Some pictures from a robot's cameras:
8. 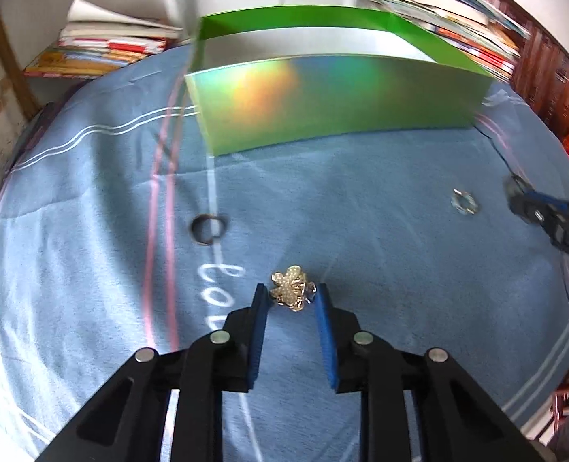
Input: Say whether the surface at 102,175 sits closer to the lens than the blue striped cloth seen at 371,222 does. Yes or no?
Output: no
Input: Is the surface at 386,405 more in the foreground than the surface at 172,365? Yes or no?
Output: yes
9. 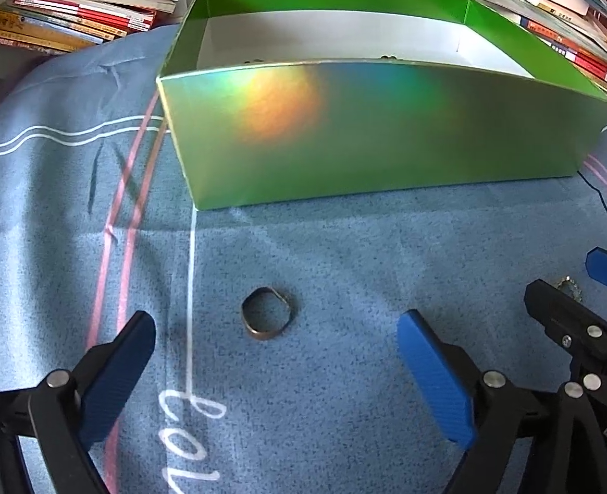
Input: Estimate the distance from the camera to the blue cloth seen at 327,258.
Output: 5.5 in
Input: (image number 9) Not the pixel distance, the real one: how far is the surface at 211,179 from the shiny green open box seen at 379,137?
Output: 2.9 in
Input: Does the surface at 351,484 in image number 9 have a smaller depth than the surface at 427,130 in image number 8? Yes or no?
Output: yes
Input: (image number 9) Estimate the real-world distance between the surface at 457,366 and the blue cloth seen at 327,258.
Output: 3.0 in
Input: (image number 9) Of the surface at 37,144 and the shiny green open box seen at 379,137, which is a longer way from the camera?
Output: the surface at 37,144
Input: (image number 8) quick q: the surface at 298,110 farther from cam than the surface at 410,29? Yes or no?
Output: no
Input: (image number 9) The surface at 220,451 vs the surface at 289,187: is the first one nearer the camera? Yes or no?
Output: yes
